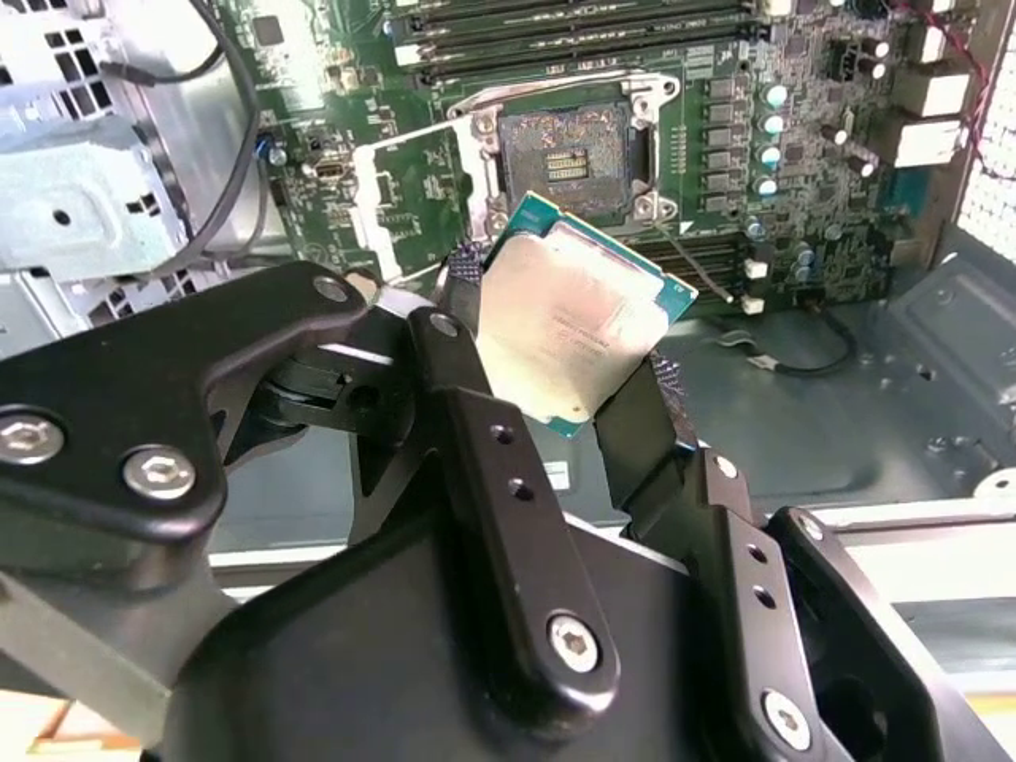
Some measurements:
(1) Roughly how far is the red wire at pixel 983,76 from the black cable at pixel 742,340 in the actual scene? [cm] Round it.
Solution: 14 cm
